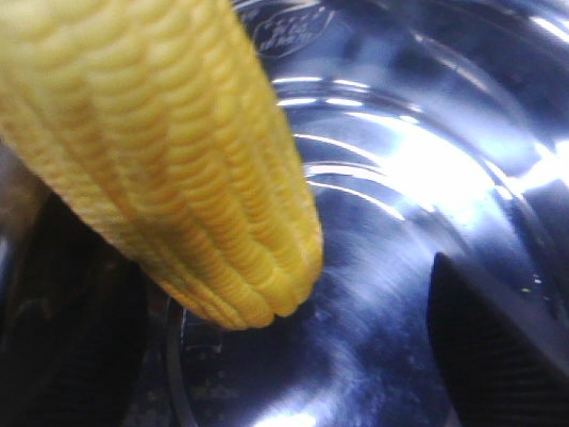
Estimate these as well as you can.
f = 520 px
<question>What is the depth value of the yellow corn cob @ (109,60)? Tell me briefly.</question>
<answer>The yellow corn cob @ (109,60) sits about 0.070 m away.</answer>
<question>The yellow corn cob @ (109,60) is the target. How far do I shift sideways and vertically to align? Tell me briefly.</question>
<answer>0.024 m left and 0.059 m up should do it.</answer>
